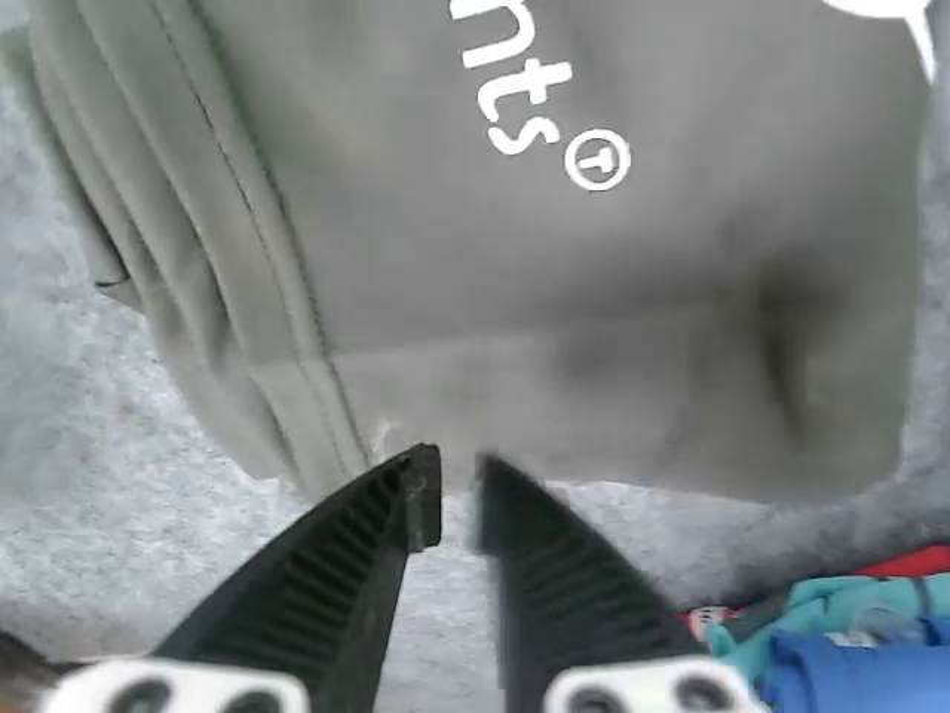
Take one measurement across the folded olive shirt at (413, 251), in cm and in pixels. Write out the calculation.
True size: about 20.5 cm
Edges: (88, 251), (918, 251)
Apparent size = 918 - 88 = 830 px
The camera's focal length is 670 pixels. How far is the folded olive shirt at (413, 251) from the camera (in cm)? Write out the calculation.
Distance = focal length * true size / apparent size = 670 * 20.5 / 830 = 16.5 cm
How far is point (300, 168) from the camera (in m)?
0.154
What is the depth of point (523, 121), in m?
0.152
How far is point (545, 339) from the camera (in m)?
0.170
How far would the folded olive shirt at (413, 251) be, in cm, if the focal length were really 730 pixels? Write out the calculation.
Distance = focal length * true size / apparent size = 730 * 20.5 / 830 = 18.0 cm
